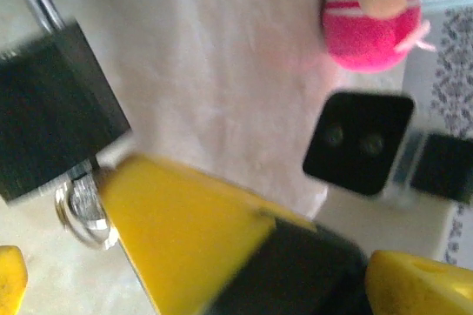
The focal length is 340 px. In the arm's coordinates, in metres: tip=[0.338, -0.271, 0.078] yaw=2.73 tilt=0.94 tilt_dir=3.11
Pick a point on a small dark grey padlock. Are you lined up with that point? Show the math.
Small dark grey padlock: pixel (35, 111)
Where the gripper would land, going straight down: (195, 266)
Offset right in the image ≈ -0.034 m
Offset up in the image ≈ 0.043 m
Image right, in the arm's axes = (cos(yaw), sin(yaw)) = (cos(2.73), sin(2.73)) = (-0.916, 0.400)
Image up, in the arm's axes = (-sin(yaw), cos(yaw)) = (-0.400, -0.916)
Move = offset right × image right + offset up × image up = -0.034 × (-0.916, 0.400) + 0.043 × (-0.400, -0.916) = (0.014, -0.053) m
Target = tip + move = (0.338, -0.271) + (0.014, -0.053) = (0.352, -0.324) m
Length of the move = √(0.014² + (-0.053)²) = 0.055 m
Lined up (within 0.02 m)? 0.055 ≥ 0.02, so no
